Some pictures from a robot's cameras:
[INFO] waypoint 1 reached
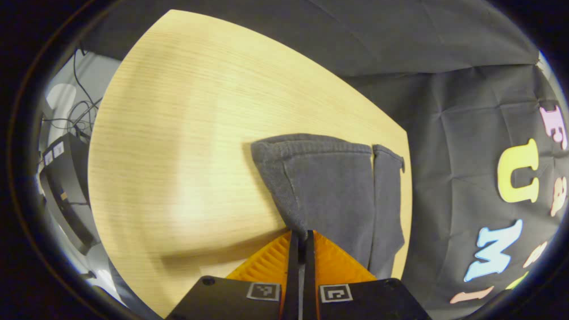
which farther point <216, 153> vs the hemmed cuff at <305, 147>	The hemmed cuff at <305, 147>
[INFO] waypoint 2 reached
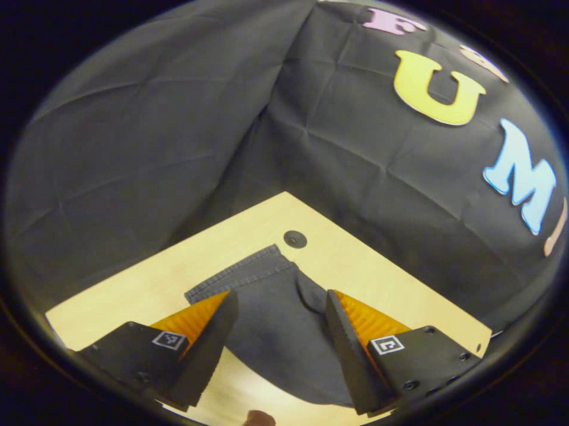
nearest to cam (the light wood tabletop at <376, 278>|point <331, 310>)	Point <331, 310>
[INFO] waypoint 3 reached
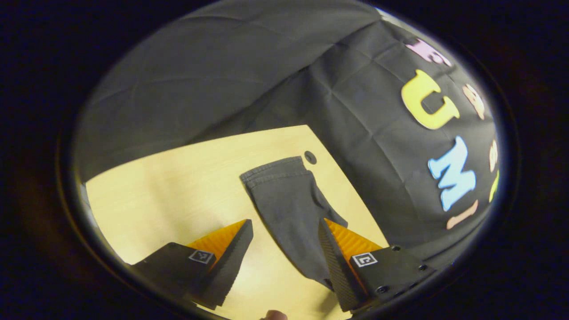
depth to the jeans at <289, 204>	31.6 centimeters
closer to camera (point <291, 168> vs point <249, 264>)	Point <249, 264>
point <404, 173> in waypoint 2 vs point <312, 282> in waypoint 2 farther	Point <404, 173> in waypoint 2
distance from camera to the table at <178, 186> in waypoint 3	18.7 centimeters
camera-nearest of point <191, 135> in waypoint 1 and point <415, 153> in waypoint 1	Point <191, 135> in waypoint 1
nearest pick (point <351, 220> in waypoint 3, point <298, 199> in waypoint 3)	Point <298, 199> in waypoint 3
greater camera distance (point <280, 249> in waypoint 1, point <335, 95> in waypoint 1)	Point <335, 95> in waypoint 1
